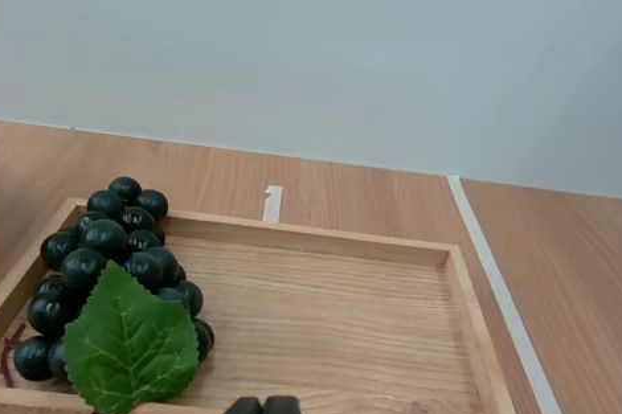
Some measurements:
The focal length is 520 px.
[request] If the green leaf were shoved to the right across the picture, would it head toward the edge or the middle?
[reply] the middle
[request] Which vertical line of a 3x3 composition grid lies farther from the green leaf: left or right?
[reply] right
